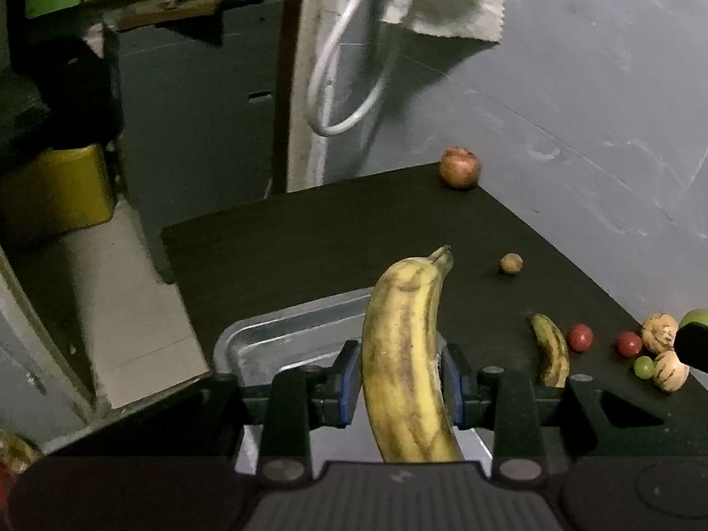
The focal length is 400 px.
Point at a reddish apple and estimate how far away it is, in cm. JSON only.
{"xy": [458, 168], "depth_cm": 59.8}
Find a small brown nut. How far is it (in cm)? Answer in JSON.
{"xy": [511, 263], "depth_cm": 48.6}
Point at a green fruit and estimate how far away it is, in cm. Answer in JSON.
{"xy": [704, 317], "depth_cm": 13.9}
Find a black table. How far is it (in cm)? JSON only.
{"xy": [316, 236], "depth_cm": 48.1}
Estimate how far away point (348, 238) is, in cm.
49.2
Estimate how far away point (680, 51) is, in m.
0.339
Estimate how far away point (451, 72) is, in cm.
62.4
